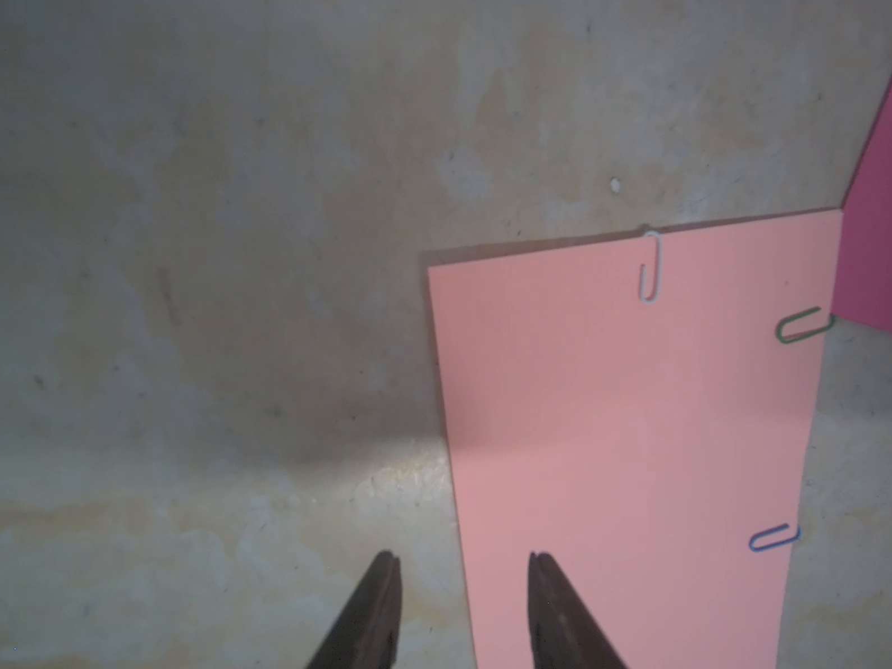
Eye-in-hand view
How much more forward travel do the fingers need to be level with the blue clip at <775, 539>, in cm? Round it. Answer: approx. 5 cm
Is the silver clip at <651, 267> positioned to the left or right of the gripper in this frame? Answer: right
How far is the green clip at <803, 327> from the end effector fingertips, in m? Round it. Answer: approx. 0.15 m
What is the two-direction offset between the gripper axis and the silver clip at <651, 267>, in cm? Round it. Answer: 6 cm to the right; 6 cm up
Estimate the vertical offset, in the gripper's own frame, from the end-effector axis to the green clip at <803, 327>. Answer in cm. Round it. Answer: 3 cm up
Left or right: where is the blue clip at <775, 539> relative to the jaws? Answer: right
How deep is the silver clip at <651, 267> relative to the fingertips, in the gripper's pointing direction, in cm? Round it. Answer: approx. 6 cm
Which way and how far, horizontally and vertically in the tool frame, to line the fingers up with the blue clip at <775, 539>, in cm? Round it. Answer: 14 cm to the right; 5 cm down
